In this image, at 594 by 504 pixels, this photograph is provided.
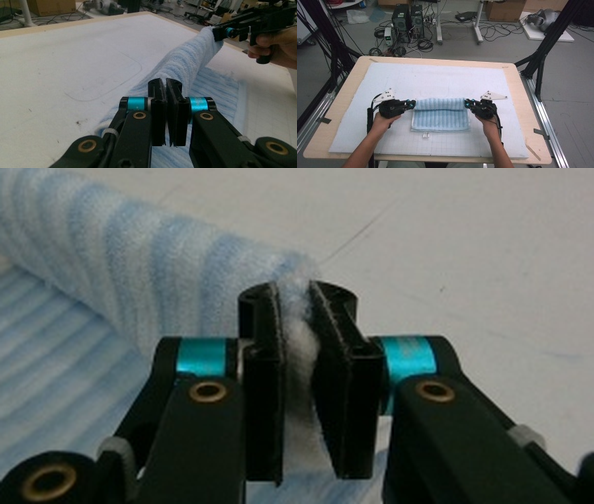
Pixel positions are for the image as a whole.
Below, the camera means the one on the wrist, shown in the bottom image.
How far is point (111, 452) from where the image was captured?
0.061 m

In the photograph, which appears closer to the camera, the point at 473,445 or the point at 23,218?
the point at 473,445

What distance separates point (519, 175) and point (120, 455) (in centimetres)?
29.7

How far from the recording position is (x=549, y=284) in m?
0.221

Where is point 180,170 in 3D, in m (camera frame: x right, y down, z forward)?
(-0.091, -0.129, 0.333)

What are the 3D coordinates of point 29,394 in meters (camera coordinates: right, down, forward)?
(-0.128, 0.028, 0.201)

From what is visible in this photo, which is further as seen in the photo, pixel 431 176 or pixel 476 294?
pixel 431 176

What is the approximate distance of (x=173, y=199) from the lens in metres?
0.306

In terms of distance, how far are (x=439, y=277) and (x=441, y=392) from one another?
0.168 meters

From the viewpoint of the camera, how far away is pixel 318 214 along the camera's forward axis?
27.7 cm

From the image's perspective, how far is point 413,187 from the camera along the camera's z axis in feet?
0.936

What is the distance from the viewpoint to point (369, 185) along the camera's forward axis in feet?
0.957

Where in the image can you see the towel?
(91, 248)

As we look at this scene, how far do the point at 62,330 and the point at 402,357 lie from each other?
204 millimetres

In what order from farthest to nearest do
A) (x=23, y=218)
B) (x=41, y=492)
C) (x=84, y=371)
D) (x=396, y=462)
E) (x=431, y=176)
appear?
(x=431, y=176) → (x=84, y=371) → (x=23, y=218) → (x=396, y=462) → (x=41, y=492)

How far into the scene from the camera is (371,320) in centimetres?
21.5

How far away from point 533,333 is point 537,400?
35 mm

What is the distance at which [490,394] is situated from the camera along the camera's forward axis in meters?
0.185
